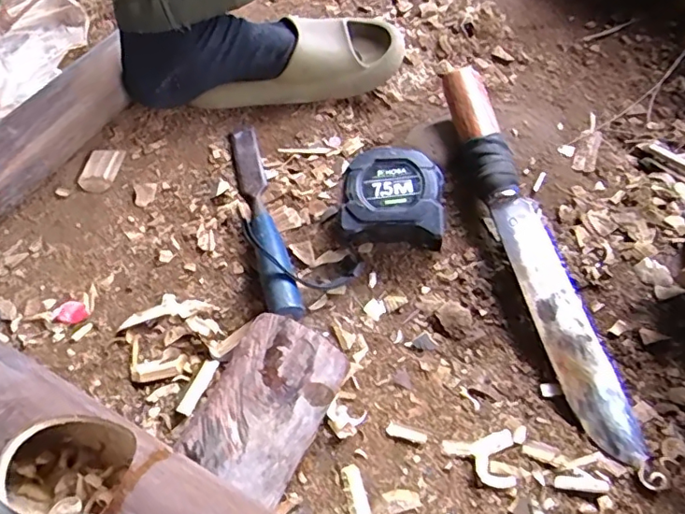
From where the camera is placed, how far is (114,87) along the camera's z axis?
1.719 feet

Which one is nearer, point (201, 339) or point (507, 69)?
point (201, 339)

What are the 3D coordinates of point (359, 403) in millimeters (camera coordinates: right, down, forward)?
(12, 104, 388)

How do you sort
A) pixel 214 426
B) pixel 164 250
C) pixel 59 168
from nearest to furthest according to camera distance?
1. pixel 214 426
2. pixel 164 250
3. pixel 59 168

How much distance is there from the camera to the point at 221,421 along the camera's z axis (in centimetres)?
32.9

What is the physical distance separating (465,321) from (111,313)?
0.284 metres

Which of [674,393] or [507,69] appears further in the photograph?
[507,69]

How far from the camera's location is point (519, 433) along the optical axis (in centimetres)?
36.7

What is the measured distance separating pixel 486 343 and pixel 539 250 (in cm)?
8.5

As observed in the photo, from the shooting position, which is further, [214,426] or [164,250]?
[164,250]

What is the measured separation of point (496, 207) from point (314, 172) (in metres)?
0.170

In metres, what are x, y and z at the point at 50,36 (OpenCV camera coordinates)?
(-0.366, -0.277, 0.665)

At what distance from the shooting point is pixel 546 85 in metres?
0.554

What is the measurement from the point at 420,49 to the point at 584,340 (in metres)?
0.369

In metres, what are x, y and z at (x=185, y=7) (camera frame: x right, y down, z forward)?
(-0.137, -0.218, 0.459)

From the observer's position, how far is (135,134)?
0.545 m

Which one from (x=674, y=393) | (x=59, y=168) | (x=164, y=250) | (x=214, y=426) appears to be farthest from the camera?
(x=59, y=168)

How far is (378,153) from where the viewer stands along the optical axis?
1.464ft

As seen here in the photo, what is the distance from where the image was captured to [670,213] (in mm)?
453

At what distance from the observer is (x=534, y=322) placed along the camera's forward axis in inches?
15.77

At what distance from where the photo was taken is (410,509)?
34.5 centimetres

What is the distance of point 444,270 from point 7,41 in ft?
1.955

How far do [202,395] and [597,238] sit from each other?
0.338 meters
